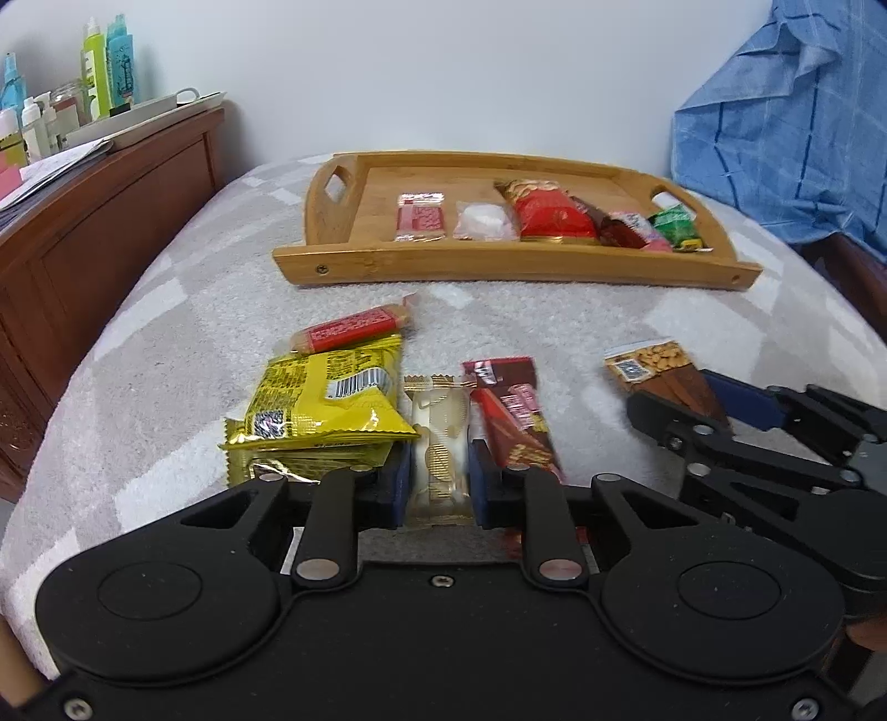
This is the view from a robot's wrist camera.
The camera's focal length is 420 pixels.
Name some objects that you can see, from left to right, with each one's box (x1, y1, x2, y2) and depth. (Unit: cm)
- yellow snack packet: [220, 334, 417, 450], 16.1 cm
- wooden tray: [273, 151, 762, 290], 33.0 cm
- red snack bag: [290, 298, 410, 355], 22.2 cm
- red snack bag: [395, 192, 446, 241], 31.0 cm
- dark red snack packet: [463, 357, 563, 482], 18.6 cm
- red snack bag: [494, 180, 598, 243], 27.9 cm
- green snack packet: [649, 204, 699, 249], 29.6 cm

